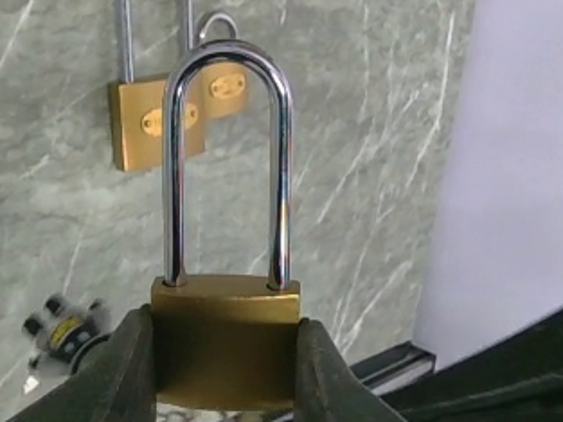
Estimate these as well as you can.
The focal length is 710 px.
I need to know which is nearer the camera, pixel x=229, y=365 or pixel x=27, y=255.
pixel x=229, y=365
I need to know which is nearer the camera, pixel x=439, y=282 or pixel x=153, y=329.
pixel x=153, y=329
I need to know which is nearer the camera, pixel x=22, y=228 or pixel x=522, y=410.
pixel x=522, y=410
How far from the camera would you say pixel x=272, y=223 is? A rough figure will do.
14 centimetres
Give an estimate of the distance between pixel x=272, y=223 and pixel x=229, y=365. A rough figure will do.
3 centimetres
